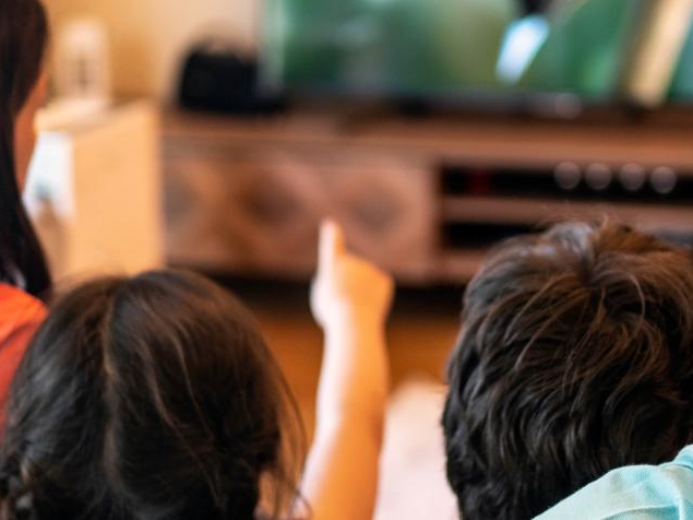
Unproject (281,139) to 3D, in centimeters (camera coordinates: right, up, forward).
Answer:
(-15, 28, 348)

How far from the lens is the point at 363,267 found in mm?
1517

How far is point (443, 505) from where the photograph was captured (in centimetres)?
229

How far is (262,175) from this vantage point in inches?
138

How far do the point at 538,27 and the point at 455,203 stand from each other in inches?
17.3

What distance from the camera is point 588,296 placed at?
1033 mm

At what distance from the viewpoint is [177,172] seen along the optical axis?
3.55 m

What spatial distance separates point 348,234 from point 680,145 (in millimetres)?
770

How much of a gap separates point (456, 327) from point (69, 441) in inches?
91.6

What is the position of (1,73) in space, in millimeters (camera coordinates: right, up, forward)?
(-269, 145, 1190)

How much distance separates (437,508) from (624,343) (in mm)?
1348

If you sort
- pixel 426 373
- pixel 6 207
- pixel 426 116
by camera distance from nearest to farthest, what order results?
1. pixel 6 207
2. pixel 426 373
3. pixel 426 116

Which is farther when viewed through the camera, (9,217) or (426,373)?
(426,373)

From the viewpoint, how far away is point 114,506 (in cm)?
111

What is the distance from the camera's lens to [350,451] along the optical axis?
135 cm

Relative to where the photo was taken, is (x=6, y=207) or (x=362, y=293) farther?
(x=362, y=293)

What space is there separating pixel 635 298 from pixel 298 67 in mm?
2619

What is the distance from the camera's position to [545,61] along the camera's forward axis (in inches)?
136

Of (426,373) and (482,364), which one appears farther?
(426,373)

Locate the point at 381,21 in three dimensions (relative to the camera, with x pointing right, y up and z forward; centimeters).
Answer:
(8, 55, 350)

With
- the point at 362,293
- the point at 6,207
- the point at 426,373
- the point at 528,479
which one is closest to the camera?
the point at 528,479

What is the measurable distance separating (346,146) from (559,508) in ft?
8.92

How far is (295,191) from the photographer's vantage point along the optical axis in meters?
3.49
